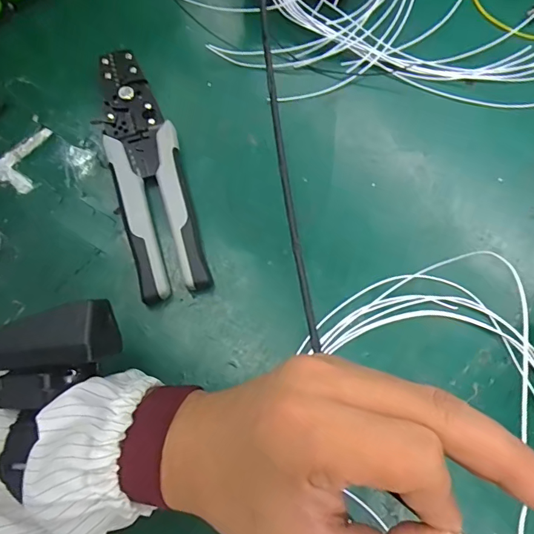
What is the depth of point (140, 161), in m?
0.31
